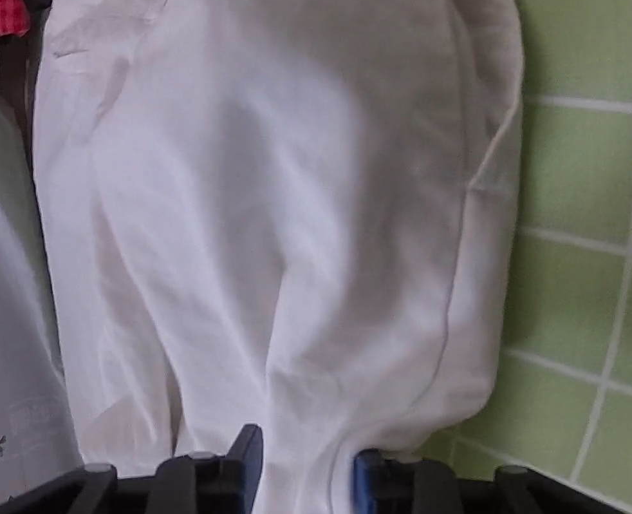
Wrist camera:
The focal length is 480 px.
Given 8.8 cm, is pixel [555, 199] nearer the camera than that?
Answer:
no
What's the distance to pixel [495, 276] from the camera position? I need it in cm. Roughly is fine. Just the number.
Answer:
12
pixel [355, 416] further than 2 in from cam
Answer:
yes
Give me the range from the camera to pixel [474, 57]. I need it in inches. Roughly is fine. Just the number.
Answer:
5
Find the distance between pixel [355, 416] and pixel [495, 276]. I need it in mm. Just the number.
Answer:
51
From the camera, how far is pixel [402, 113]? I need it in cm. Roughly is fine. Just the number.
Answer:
12
